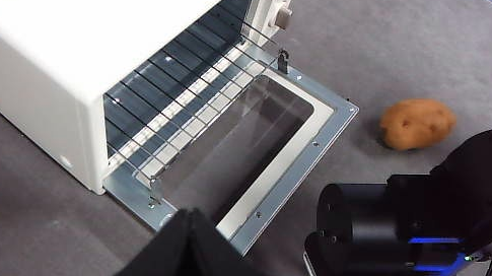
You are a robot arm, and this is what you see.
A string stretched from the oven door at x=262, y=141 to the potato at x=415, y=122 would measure 0.186 metres.
